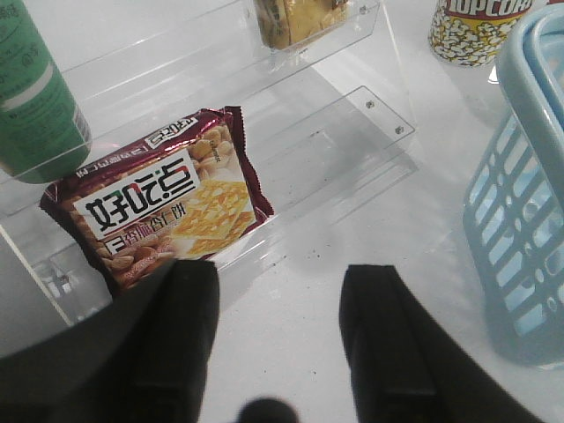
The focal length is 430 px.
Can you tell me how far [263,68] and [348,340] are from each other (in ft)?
0.929

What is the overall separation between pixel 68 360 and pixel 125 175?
22.7 centimetres

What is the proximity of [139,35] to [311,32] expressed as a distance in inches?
11.47

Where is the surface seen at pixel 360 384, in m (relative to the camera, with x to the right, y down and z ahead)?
(0.016, 0.039, 0.089)

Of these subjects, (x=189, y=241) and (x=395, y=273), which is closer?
(x=395, y=273)

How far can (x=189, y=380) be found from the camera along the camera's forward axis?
0.253 feet

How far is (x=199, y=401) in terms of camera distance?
8.8 centimetres

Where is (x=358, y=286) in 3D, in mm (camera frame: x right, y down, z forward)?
(18, 23, 104)

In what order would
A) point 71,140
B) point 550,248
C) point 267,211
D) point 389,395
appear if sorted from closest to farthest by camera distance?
point 389,395 < point 550,248 < point 71,140 < point 267,211

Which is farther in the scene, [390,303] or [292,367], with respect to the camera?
[292,367]

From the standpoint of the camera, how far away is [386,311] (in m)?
0.094

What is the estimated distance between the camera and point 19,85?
0.244 metres

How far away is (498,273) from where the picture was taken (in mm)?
348

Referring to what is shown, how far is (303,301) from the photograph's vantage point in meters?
0.369

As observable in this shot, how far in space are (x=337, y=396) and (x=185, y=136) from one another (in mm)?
223

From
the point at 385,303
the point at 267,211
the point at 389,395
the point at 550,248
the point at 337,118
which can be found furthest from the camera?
the point at 337,118

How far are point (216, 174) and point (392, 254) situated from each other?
0.179 metres

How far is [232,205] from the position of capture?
35.1cm

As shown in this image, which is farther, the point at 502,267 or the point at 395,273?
the point at 502,267

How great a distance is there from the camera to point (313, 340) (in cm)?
35.1

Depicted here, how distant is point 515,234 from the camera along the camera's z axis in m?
0.312

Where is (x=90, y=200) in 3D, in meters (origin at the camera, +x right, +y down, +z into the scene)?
(-0.123, 0.005, 0.277)
